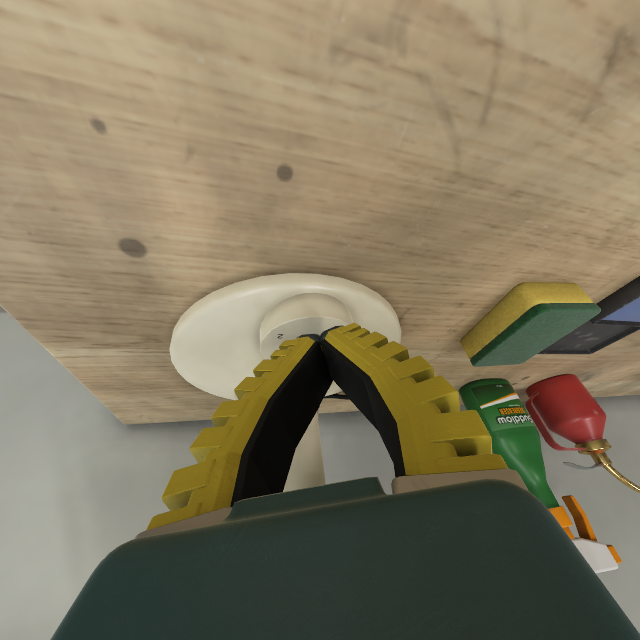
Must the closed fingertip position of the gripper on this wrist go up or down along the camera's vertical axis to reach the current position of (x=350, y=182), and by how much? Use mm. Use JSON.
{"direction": "up", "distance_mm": 90}

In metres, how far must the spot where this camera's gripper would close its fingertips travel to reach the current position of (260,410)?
0.053

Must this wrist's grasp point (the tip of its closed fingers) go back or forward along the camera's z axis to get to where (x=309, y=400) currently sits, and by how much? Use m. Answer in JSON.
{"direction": "back", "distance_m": 0.021}

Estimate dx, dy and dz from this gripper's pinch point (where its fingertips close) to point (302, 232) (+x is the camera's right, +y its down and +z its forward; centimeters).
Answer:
(-1.4, -7.1, 2.0)

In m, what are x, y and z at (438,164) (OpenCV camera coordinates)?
(0.061, -0.080, 0.137)

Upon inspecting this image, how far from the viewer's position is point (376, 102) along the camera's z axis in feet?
0.371

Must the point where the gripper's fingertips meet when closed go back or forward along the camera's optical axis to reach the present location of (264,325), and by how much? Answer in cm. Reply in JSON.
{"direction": "forward", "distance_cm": 4.1}

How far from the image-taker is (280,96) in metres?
0.107

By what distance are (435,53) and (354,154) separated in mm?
44

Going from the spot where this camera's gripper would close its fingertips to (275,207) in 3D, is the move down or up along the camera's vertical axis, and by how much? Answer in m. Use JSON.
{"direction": "up", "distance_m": 0.080}

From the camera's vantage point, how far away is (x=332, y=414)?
0.444 m

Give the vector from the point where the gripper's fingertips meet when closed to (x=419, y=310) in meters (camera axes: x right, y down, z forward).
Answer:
(0.086, -0.027, 0.101)

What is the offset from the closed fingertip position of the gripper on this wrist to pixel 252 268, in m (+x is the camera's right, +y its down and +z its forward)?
(-0.048, -0.053, 0.037)

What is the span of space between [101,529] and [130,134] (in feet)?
1.316

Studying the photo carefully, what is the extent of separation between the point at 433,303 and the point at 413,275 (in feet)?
0.155

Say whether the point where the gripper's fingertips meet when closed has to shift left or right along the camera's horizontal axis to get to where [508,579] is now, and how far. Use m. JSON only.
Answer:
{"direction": "right", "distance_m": 0.018}

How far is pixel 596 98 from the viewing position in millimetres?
123

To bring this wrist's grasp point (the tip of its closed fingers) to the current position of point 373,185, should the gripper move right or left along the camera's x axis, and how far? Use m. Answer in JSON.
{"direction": "right", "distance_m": 0.025}

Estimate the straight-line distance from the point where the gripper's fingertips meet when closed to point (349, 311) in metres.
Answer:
0.065

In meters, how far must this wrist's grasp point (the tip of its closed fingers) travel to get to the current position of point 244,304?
0.073
